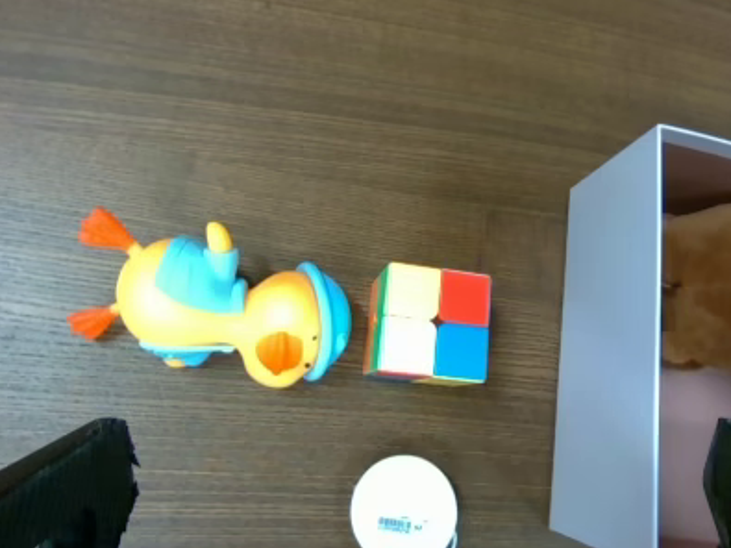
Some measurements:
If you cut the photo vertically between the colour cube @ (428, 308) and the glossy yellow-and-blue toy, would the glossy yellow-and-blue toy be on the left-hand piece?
Yes.

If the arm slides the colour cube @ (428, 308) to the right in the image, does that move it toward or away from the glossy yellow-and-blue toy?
Away from.

